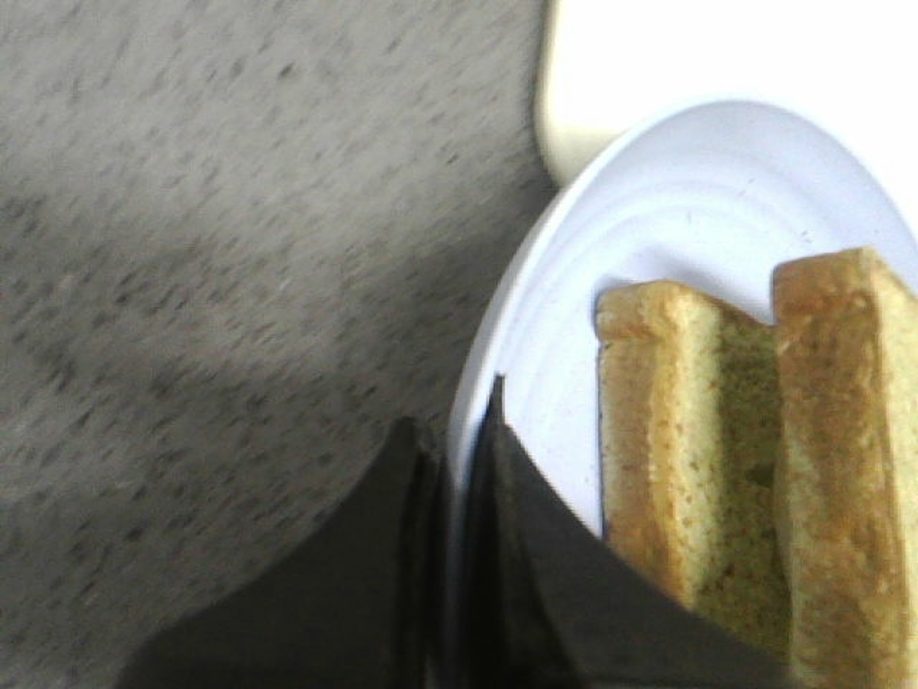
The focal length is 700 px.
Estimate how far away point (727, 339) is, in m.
0.184
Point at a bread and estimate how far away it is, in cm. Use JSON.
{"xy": [690, 408], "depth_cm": 17.5}
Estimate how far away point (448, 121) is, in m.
0.209
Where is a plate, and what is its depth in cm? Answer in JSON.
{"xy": [722, 190], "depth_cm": 19.7}
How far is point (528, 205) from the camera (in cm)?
21.7
